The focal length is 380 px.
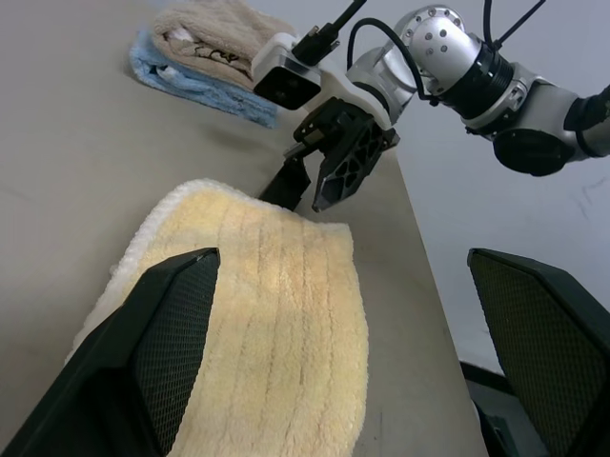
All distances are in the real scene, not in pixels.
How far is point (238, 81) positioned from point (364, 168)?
193 mm

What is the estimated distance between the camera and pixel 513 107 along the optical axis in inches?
12.15

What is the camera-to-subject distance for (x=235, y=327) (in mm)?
195

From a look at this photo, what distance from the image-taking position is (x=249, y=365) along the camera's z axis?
0.183m

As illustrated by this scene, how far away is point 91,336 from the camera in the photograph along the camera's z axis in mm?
64

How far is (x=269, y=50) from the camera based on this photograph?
0.270m

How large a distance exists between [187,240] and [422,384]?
0.183 meters

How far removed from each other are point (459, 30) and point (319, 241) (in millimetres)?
199

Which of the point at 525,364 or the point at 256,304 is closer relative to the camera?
the point at 525,364

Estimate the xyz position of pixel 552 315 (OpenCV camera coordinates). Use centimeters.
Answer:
(4.6, 1.6, 6.9)

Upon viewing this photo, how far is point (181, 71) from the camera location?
38.0 cm

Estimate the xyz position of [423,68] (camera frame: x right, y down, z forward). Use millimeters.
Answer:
(97, -133, 308)

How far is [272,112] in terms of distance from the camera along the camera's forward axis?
1.353 feet

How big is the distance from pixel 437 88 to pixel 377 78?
0.189 ft

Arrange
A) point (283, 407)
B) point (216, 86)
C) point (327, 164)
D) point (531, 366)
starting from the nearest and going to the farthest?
1. point (531, 366)
2. point (283, 407)
3. point (327, 164)
4. point (216, 86)

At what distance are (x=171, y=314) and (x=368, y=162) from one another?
0.222 metres

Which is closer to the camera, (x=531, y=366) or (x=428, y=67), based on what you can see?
(x=531, y=366)

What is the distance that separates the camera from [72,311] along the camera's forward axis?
0.608 ft

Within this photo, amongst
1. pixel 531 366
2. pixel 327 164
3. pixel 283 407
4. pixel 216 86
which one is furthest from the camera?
pixel 216 86

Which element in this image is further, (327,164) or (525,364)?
(327,164)

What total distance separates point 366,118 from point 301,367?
0.178 meters

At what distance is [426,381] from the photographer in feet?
0.857

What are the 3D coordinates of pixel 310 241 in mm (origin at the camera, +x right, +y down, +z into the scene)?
(4, 8, 267)
